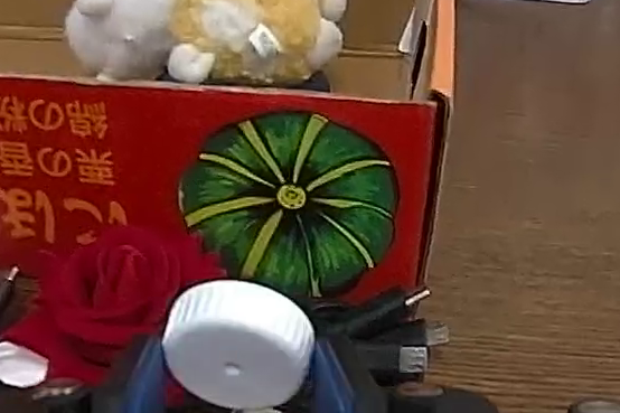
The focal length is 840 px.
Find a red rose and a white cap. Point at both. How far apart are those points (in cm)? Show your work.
Red rose: pixel (127, 283), depth ≈ 20.0 cm
White cap: pixel (238, 347), depth ≈ 14.2 cm
Gap in the image plane ≈ 2.7 cm
Depth gap = 20.0 - 14.2 = 5.8 cm
Straight-line distance = √(gap in the image plane² + depth gap²) = √(2.7² + 5.8²) = 6.4 cm
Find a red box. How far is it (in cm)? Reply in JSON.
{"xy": [15, 155], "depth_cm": 23.3}
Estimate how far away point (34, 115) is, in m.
0.225
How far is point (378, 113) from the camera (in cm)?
20.4
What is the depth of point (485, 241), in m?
0.276
